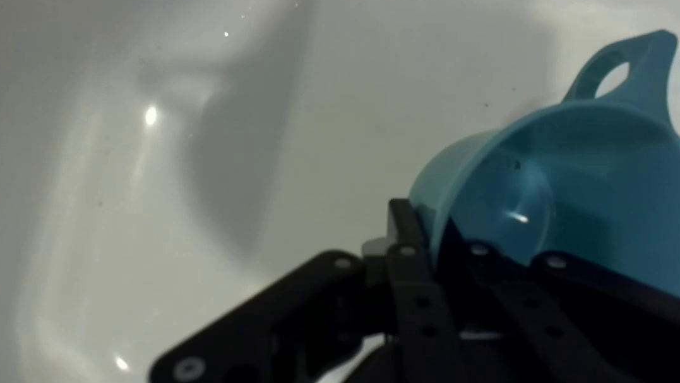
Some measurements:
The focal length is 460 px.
Comparing the blue cup at <593, 184> and point <224, 163>, the smaller distance from the camera belongs to the blue cup at <593, 184>.
Point <360, 222> is at a depth of 273 millimeters.
Of the two, point <369, 146> and point <630, 292>, the one nearest the camera is point <630, 292>.
